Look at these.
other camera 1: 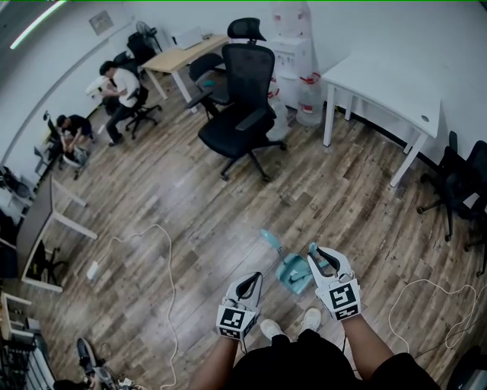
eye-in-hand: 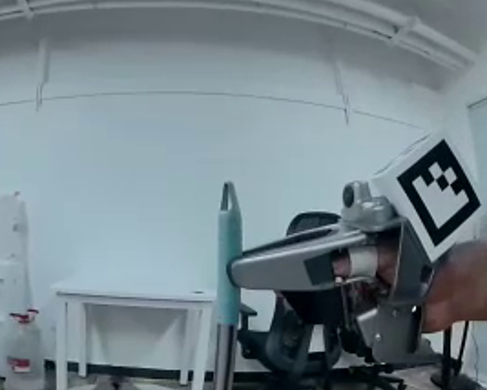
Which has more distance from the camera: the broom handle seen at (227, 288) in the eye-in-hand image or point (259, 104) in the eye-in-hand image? point (259, 104) in the eye-in-hand image
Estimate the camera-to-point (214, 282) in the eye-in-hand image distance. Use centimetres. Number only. 192
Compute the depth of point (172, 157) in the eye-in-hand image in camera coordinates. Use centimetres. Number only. 198
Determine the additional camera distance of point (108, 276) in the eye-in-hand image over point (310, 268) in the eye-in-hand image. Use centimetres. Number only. 148
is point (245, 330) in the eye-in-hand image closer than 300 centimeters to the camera yes
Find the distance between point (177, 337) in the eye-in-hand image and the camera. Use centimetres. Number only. 178
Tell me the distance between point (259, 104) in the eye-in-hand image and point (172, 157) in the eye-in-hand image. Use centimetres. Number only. 82
